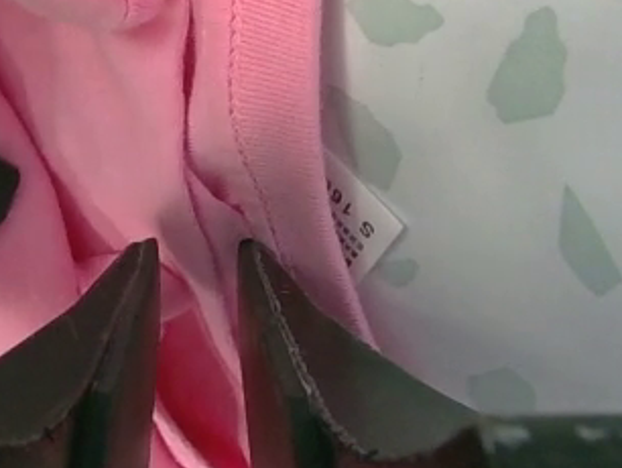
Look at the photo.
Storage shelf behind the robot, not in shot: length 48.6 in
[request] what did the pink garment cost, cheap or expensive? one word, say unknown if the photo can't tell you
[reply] Unknown
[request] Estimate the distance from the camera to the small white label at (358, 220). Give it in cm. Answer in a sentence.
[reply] I'd say 13.2 cm.
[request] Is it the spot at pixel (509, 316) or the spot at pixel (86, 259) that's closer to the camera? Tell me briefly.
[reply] Should be the spot at pixel (509, 316).
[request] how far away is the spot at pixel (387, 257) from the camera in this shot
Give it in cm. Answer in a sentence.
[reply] Its depth is about 13.3 cm.
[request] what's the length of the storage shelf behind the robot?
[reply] The storage shelf is 48.6 in long.
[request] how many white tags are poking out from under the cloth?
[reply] Just one
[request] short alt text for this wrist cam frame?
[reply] Gripper over bunched pink fabric
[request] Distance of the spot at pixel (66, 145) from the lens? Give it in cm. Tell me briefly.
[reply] Estimated at 16.0 cm.
